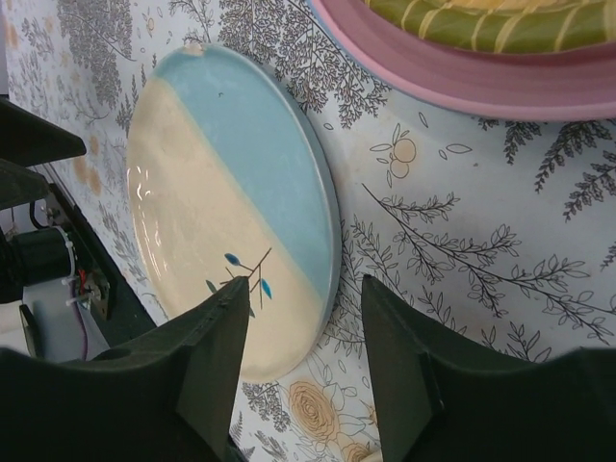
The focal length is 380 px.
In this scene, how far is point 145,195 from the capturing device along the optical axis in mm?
296

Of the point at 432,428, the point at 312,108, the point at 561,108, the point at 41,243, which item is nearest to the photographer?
the point at 432,428

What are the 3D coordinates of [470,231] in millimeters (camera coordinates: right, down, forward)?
(61, -1, 143)

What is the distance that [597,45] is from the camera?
0.266 ft

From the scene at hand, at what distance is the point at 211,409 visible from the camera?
0.091m

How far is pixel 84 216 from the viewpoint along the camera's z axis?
435mm

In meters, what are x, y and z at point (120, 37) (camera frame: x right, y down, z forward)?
(-0.145, -0.153, 0.289)

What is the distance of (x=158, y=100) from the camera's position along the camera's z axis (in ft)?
0.831

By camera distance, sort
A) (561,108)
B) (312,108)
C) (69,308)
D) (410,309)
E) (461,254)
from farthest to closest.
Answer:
(69,308), (312,108), (461,254), (410,309), (561,108)

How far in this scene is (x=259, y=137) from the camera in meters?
0.198

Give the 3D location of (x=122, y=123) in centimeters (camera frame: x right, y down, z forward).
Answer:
(-15.7, -9.4, 31.7)

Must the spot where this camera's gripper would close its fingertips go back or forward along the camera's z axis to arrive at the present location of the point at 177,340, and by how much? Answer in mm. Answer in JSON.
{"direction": "back", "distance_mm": 66}

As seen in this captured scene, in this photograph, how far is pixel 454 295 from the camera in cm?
15.2

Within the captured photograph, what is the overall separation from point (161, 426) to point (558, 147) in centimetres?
13.2

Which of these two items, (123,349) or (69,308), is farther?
(69,308)

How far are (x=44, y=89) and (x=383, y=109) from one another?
0.451 m

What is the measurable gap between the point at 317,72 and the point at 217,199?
10.1cm

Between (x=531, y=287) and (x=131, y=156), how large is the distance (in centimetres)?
27.7

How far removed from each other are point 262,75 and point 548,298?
0.507ft

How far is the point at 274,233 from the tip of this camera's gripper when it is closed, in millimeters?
64

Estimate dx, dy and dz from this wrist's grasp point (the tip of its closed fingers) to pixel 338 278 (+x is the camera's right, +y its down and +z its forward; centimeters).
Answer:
(1.6, 0.2, 3.1)

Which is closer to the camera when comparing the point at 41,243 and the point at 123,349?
the point at 123,349

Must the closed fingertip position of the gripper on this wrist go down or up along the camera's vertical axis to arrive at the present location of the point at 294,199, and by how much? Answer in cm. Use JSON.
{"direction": "up", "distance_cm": 3.7}

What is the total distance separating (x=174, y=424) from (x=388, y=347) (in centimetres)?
5.3

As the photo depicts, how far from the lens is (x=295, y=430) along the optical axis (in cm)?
24.4

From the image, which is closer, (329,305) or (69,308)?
(329,305)

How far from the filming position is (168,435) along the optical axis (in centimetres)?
6.5
